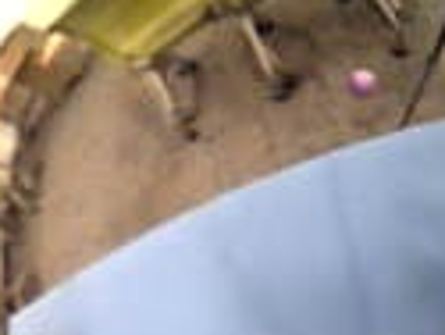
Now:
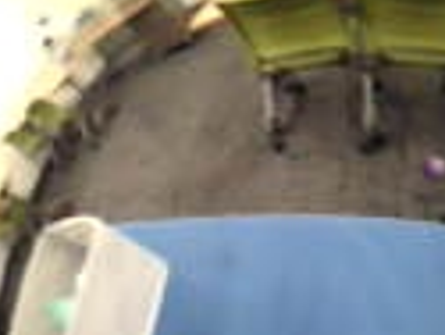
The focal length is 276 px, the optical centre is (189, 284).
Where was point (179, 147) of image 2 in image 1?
[103, 181]
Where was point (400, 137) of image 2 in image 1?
[311, 68]
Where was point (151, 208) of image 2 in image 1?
[98, 250]
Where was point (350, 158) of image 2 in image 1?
[268, 114]
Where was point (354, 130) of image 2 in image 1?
[260, 83]
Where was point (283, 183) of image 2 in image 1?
[209, 170]
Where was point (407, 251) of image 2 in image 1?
[295, 263]
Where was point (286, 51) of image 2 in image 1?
[145, 36]
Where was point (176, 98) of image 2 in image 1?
[86, 131]
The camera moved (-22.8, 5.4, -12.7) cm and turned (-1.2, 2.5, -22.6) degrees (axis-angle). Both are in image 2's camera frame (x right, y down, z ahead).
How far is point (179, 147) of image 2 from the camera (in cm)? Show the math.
In image 1: (103, 181)
Lens distortion: too large to triangulate
Depth: about 161.2 cm
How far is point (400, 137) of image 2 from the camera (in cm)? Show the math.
In image 1: (311, 68)
Lens distortion: too large to triangulate
Depth: about 91.4 cm
